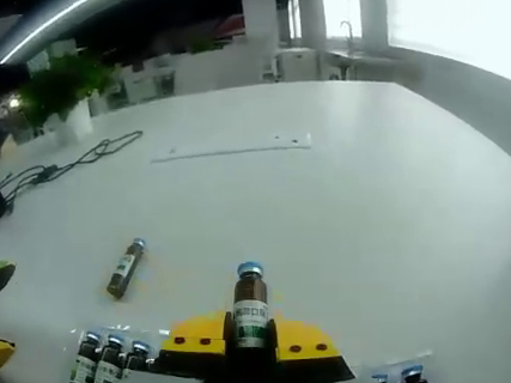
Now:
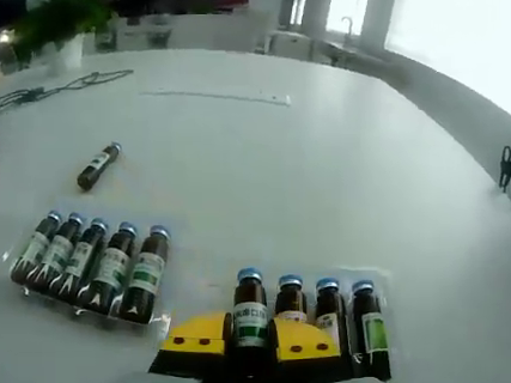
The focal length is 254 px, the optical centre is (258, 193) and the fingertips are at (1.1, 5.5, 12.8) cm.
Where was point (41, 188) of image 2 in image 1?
[73, 297]
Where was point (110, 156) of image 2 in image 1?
[135, 256]
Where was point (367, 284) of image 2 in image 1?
[418, 370]
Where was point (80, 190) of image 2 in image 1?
[112, 298]
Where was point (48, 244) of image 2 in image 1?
[94, 368]
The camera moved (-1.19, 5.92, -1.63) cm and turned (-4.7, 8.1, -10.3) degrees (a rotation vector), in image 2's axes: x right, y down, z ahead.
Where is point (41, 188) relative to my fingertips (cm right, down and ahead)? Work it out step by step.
In image 1: (73, 297)
Lens distortion: too large to triangulate
Depth by eye ≈ 19.6 cm
Right of the camera ≈ -23.1 cm
Down from the camera ≈ -0.6 cm
Offset = (right, down, depth) − fingertips = (-23.1, -0.6, 19.6) − (1.1, 5.5, 12.8) = (-24.2, -6.1, 6.8) cm
If I closed now, would that point be between the fingertips? no
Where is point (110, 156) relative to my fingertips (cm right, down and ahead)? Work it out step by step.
In image 1: (135, 256)
Lens distortion: too large to triangulate
Depth by eye ≈ 22.8 cm
Right of the camera ≈ -15.3 cm
Down from the camera ≈ -3.9 cm
Offset = (right, down, depth) − fingertips = (-15.3, -3.9, 22.8) − (1.1, 5.5, 12.8) = (-16.4, -9.4, 10.0) cm
If I closed now, would that point be between the fingertips? no
